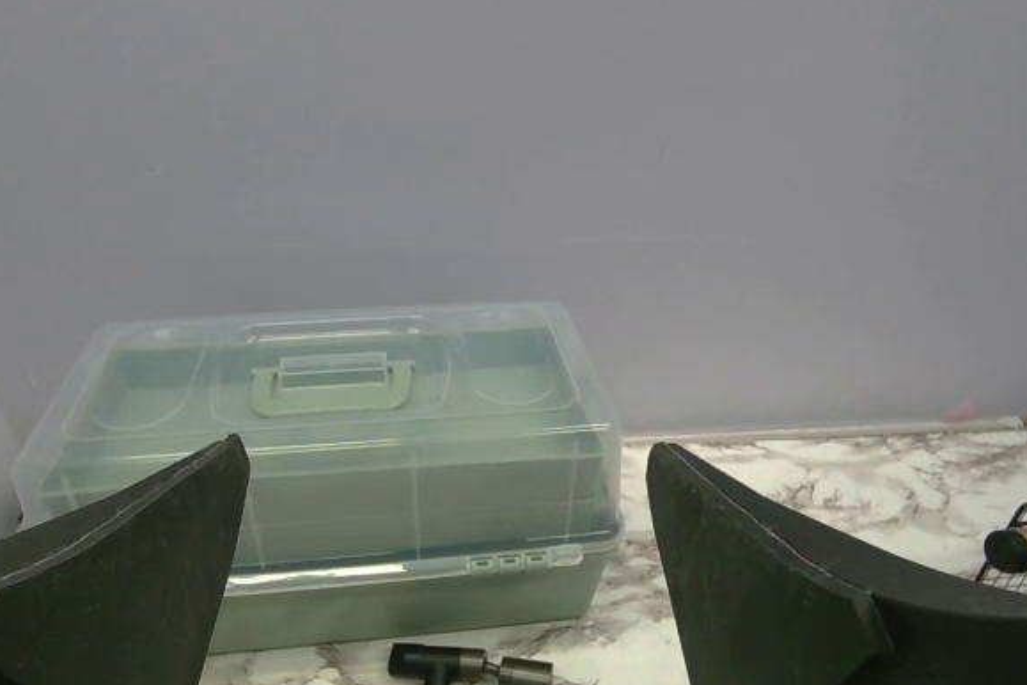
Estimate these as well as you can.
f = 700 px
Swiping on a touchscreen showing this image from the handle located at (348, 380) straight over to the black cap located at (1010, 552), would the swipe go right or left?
right
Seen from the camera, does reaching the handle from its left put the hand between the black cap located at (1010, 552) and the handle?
no
